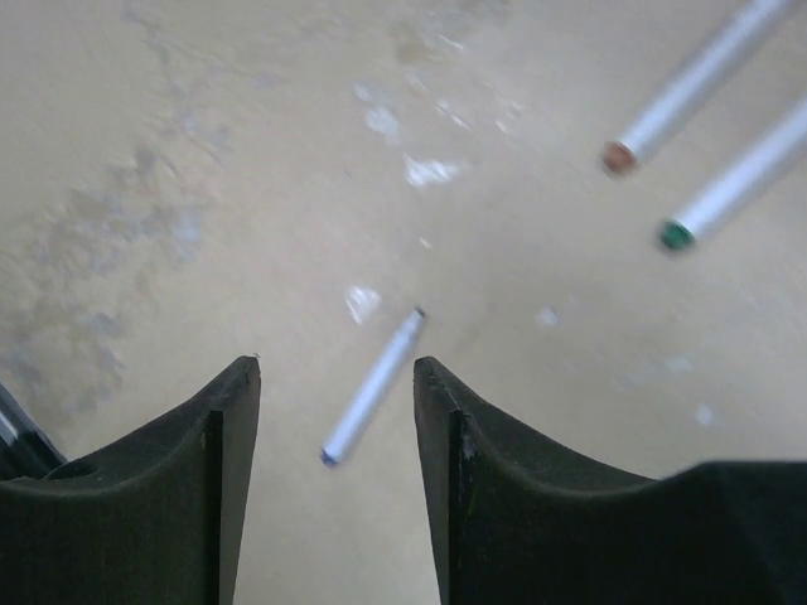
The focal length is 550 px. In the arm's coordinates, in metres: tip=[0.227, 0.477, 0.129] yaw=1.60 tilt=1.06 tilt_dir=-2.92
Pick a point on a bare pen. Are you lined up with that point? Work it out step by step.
Bare pen: at (375, 385)
Going straight down, the gripper lands at: (416, 375)
Gap right in the image: about -0.019 m
Gap up in the image: about -0.004 m
Image right, in the arm's axes = (cos(yaw), sin(yaw)) = (cos(1.60), sin(1.60)) = (-0.029, 1.000)
Image up, in the arm's axes = (-sin(yaw), cos(yaw)) = (-1.000, -0.029)
Move = gap right * image right + gap up * image up = -0.019 * (-0.029, 1.000) + (-0.004) * (-1.000, -0.029) = (0.005, -0.019) m
Goal = tip + move = (0.227, 0.477) + (0.005, -0.019) = (0.232, 0.458) m
Distance to move = sqrt(0.005^2 + (-0.019)^2) = 0.01965 m
Lined up (within 0.02 m)? 0.01965 < 0.02, so yes
